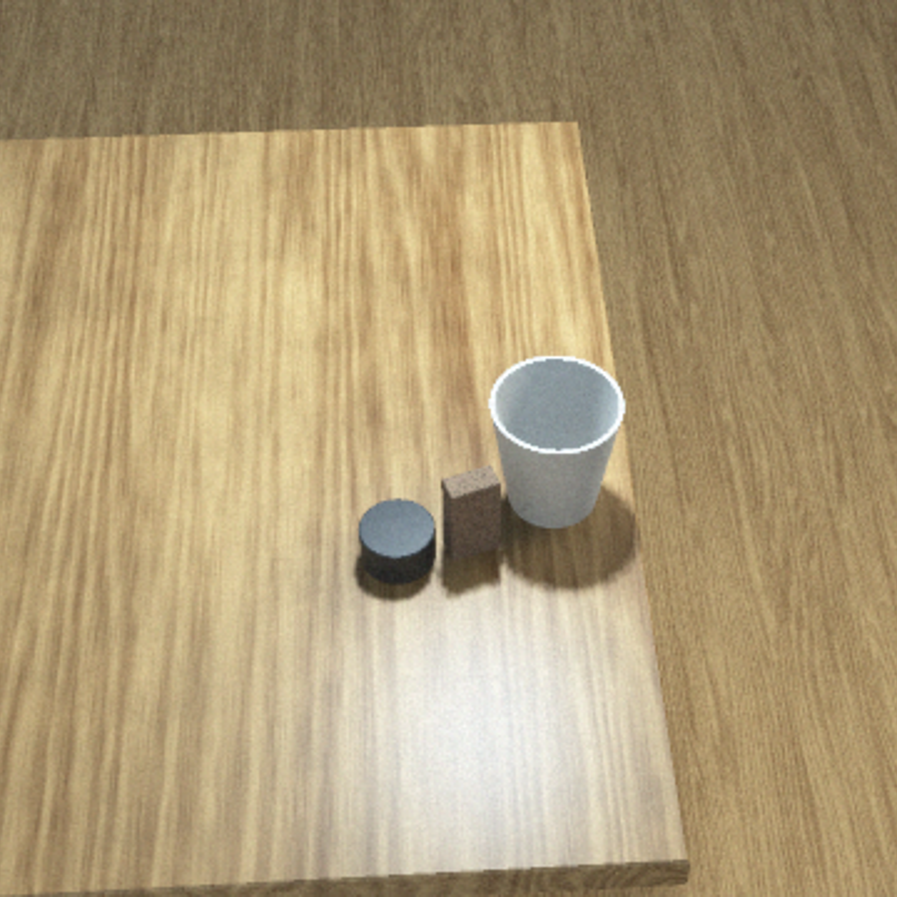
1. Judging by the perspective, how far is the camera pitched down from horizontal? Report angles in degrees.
48 deg
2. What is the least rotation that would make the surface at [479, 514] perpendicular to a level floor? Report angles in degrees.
0 deg
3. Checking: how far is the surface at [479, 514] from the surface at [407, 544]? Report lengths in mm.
52 millimeters
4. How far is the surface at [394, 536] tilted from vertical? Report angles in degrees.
90 deg
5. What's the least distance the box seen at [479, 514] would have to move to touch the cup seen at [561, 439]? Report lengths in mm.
13 millimeters
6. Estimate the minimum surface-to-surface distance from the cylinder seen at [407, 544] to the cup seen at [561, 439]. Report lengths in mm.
59 millimeters
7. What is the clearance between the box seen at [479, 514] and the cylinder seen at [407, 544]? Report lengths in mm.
6 millimeters
